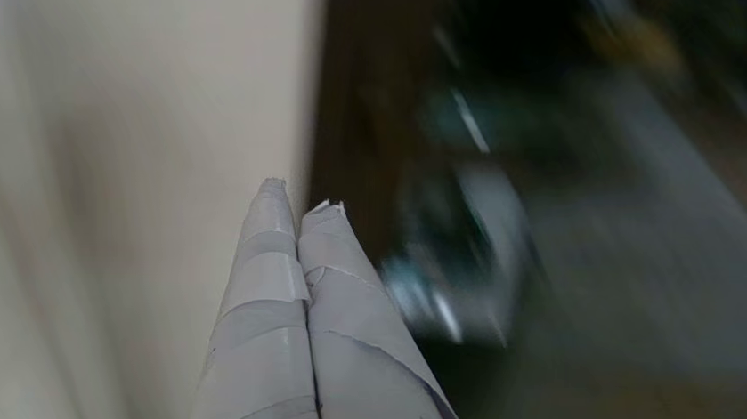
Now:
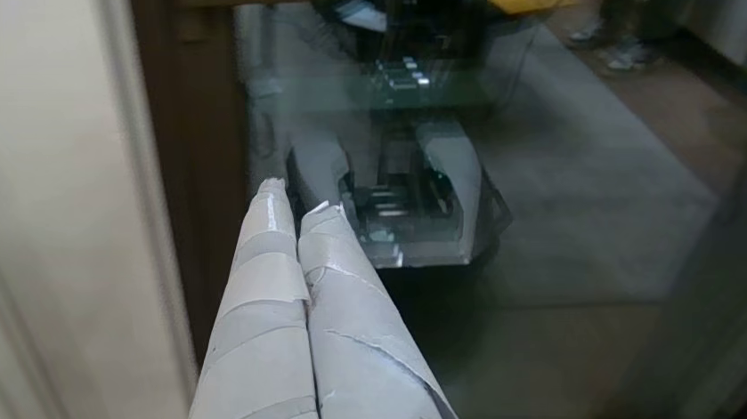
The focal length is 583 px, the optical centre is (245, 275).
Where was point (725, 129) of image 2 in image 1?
out of view
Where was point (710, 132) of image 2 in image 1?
out of view
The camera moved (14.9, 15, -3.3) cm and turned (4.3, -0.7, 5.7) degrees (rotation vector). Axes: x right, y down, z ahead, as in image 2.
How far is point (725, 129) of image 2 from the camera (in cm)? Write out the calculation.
In image 1: out of view, so can't triangulate
Depth ≈ 69.6 cm
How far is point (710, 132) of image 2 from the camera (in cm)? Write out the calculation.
In image 1: out of view, so can't triangulate
Depth ≈ 70.1 cm
